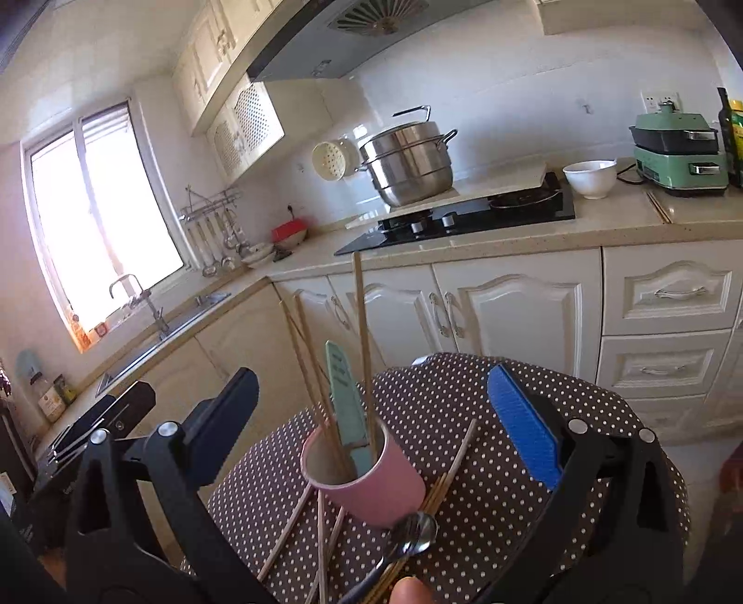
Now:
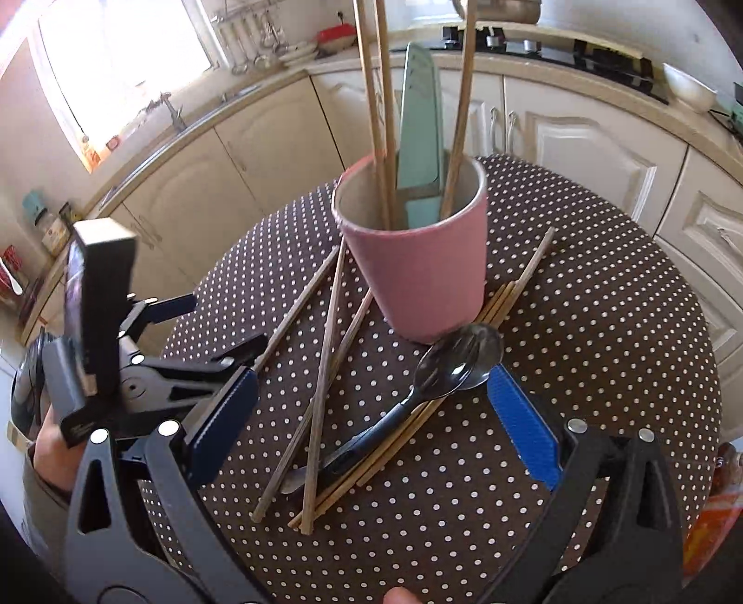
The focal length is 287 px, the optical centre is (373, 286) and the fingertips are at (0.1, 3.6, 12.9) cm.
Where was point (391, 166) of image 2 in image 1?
[334, 431]
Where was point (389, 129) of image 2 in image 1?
[327, 408]
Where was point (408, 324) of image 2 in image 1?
[374, 519]
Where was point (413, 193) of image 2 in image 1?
[353, 445]
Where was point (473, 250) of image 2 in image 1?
[400, 473]
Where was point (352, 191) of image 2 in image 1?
[312, 455]
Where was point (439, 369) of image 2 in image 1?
[398, 544]
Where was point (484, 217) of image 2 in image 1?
[399, 453]
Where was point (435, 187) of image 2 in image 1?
[365, 440]
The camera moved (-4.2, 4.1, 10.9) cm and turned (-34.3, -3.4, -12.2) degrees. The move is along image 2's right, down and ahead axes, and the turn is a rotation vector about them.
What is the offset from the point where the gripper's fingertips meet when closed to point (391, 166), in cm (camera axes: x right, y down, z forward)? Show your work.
Same point in image 1: (334, 431)
Lens distortion: too large to triangulate
Depth by eye: about 16.0 cm
Right of the camera: about 1.1 cm
Down from the camera: about -7.1 cm
Offset = (right, down, depth) - fingertips = (1.1, -7.1, 16.0) - (0.1, 3.6, 12.9) = (1.0, -10.7, 3.1) cm
Between the fingers? no
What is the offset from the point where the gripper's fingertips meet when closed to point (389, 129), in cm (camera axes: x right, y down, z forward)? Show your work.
Same point in image 1: (327, 408)
Lens distortion: too large to triangulate
Depth by eye: about 15.1 cm
Right of the camera: about 0.9 cm
Down from the camera: about -9.2 cm
Offset = (right, down, depth) - fingertips = (0.9, -9.2, 15.1) - (0.1, 3.6, 12.9) = (0.8, -12.8, 2.2) cm
Between the fingers? no
